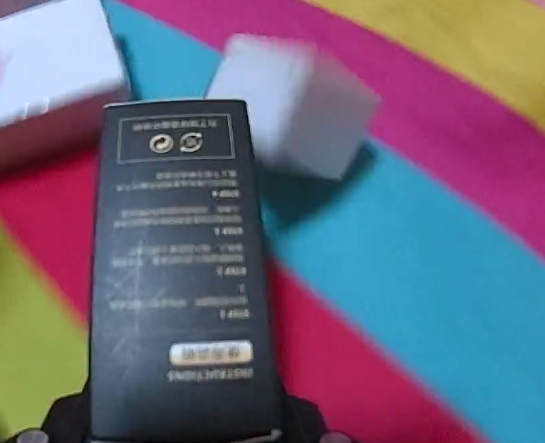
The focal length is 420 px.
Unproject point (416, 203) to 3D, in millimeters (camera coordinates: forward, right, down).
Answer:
(158, 57, -8)

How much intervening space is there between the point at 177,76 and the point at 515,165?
0.512 ft

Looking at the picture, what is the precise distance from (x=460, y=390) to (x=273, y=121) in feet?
0.374

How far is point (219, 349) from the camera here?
0.085 metres

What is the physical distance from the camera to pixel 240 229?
10.1 centimetres

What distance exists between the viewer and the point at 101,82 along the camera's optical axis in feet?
0.453

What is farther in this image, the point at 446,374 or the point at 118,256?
the point at 446,374

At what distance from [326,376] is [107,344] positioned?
3.22 inches

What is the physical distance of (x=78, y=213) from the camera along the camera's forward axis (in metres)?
0.155

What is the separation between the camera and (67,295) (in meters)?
0.138

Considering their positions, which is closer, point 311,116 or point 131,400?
point 131,400

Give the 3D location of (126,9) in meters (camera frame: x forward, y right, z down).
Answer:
(0.203, -0.076, -0.122)

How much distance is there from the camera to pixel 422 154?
16.0 cm

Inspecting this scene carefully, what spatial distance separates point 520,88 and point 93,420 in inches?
7.07

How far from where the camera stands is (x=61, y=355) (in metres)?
0.124

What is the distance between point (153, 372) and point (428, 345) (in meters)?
0.104

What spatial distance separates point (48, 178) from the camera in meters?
0.160

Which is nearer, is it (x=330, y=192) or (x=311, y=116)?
(x=311, y=116)

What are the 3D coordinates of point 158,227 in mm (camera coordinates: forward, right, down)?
(96, -27, 1)

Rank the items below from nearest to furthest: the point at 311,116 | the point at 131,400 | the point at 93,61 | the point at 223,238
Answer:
the point at 131,400 < the point at 223,238 < the point at 311,116 < the point at 93,61

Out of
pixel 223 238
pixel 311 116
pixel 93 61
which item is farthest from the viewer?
pixel 93 61

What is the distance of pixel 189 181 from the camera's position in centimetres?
10.5

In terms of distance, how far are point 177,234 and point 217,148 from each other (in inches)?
1.09
